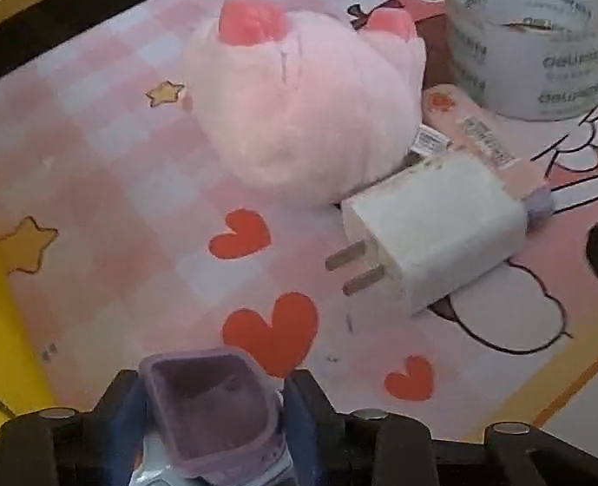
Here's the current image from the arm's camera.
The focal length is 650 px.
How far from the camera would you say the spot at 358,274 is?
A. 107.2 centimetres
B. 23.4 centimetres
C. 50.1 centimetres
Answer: B
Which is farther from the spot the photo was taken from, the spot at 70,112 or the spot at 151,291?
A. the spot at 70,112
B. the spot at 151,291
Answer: A
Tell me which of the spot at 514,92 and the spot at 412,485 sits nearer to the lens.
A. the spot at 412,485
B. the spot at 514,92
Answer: A
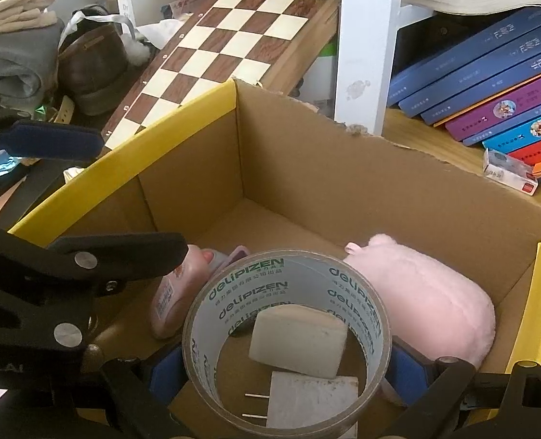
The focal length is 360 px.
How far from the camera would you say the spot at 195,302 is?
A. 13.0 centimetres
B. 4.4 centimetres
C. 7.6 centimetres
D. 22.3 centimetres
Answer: A
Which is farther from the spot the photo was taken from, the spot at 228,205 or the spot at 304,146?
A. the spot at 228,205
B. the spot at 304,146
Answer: A
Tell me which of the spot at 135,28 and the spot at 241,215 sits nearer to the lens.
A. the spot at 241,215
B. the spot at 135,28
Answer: A
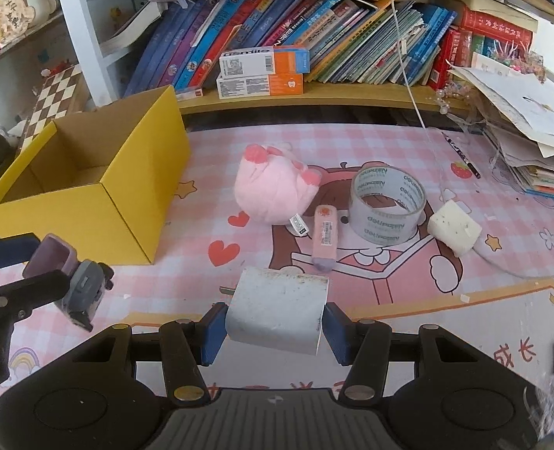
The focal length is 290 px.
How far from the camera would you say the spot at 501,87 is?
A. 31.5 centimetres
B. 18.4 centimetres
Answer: A
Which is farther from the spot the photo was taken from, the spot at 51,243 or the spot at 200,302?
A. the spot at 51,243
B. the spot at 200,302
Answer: B
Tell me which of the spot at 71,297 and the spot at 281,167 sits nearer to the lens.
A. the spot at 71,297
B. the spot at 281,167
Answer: A
